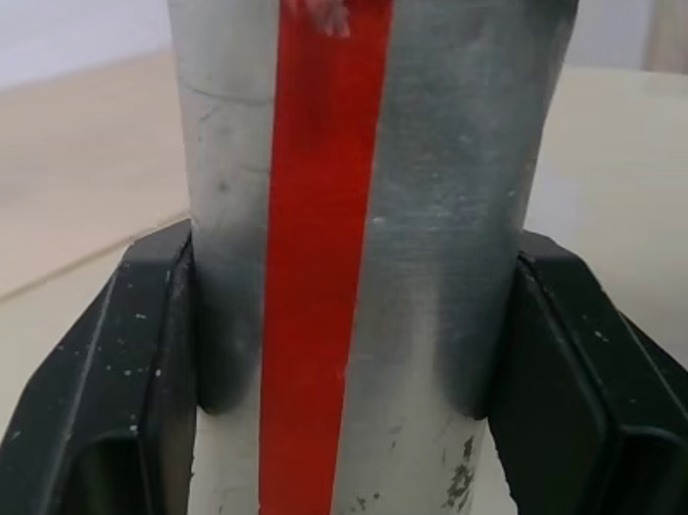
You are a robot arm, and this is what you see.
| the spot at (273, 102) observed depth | 2.4 in |
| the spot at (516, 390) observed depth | 3.3 in |
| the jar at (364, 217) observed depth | 2.6 in |
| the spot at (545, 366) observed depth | 2.9 in |
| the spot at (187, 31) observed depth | 2.5 in |
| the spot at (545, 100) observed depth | 2.8 in |
